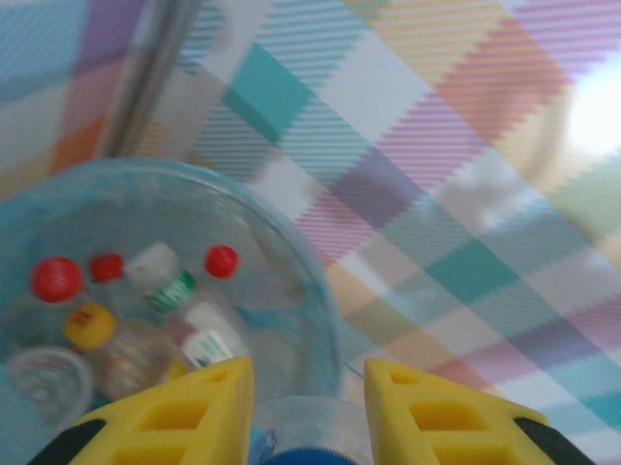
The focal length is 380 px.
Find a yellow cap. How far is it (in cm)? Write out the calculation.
Location: (87, 325)
Edge pixels: (73, 310), (106, 342)
Size in the image = √((106 − 73)² + (342 − 310)²) = 46 px
Real size ≈ 3.4 cm
Depth = focal length × real size / size in the image = 380 × 3.4 / 46 = 28.1 cm
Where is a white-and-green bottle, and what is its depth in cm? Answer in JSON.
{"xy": [165, 286], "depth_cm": 30.6}
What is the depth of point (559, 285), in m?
0.480
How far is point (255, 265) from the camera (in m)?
0.383
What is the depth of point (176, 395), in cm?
7.0
